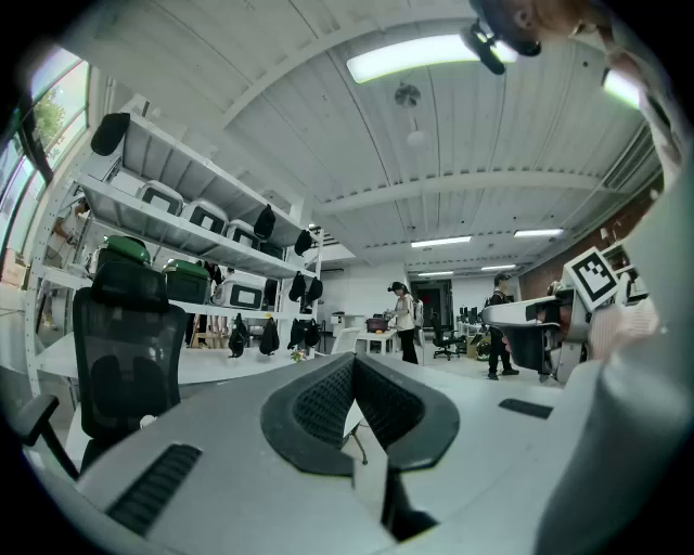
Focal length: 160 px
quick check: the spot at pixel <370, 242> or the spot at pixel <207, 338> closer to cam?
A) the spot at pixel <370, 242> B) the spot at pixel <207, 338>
B)
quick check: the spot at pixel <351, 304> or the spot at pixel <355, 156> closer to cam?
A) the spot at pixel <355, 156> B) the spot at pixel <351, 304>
A)
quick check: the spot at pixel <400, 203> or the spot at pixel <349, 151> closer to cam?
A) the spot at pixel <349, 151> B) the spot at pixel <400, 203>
A)
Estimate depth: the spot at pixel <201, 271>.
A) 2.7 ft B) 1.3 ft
A)
